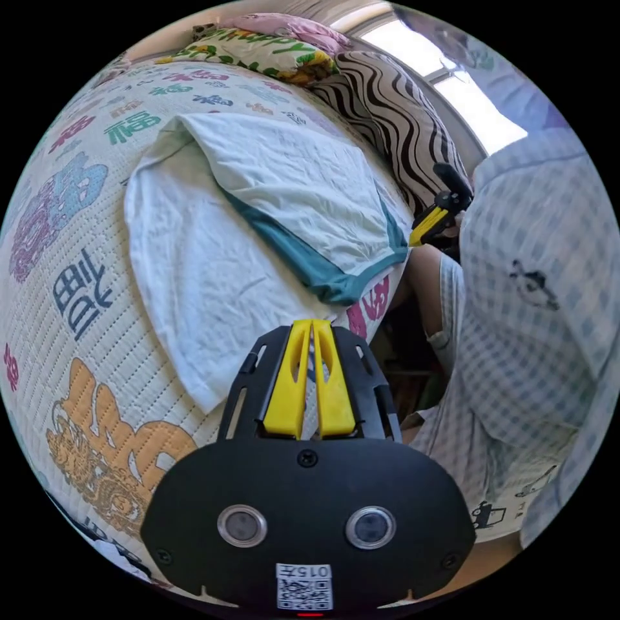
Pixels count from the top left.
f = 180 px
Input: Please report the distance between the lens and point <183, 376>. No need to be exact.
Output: About 0.15 m.
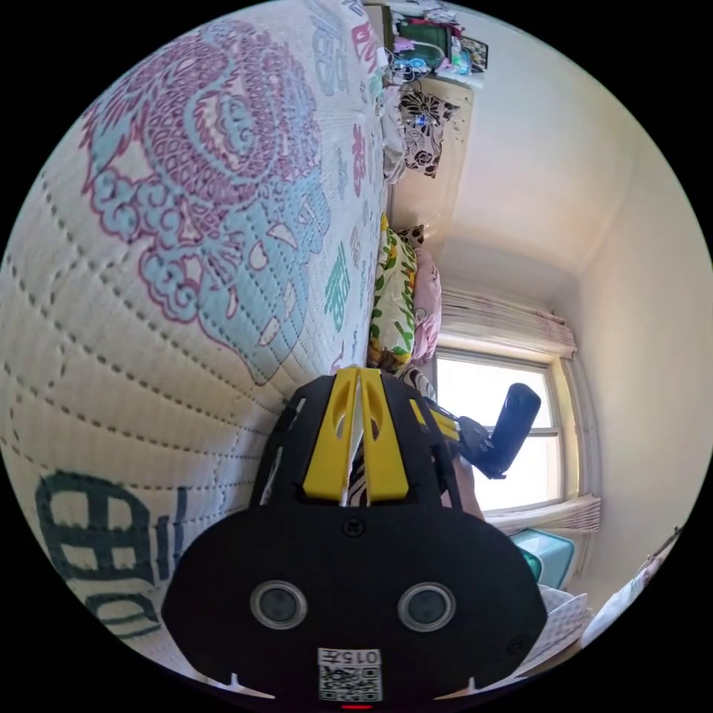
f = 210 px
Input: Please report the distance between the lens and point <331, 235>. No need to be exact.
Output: About 0.23 m.
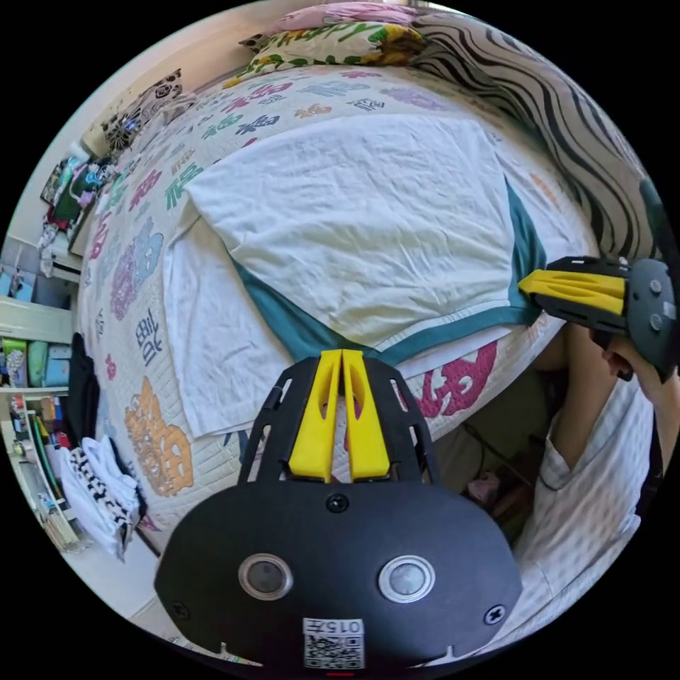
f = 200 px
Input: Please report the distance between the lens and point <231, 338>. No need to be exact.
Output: About 0.24 m.
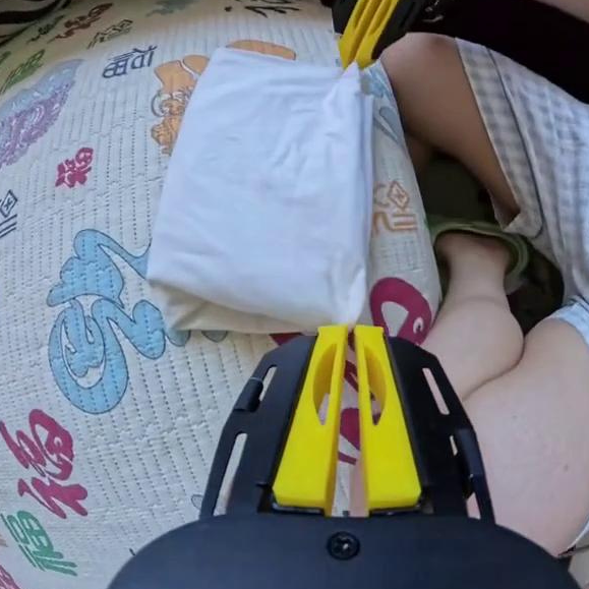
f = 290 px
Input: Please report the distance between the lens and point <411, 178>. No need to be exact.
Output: About 0.35 m.
